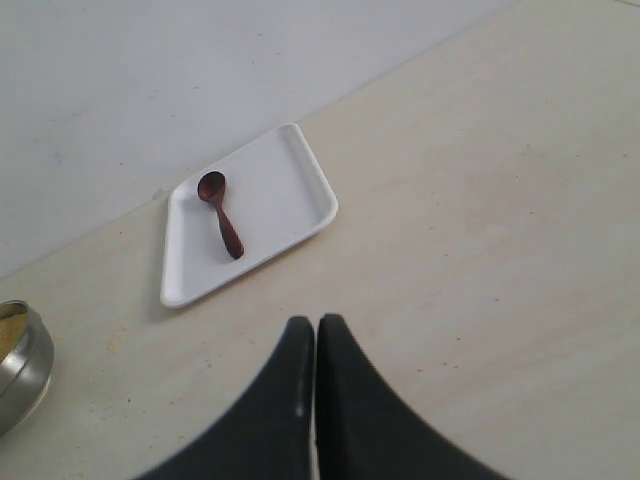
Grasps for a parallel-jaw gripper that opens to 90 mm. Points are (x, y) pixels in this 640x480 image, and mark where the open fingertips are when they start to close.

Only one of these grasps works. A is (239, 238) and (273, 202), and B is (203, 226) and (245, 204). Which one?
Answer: B

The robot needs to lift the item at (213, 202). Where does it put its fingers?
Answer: [[212, 222], [235, 209]]

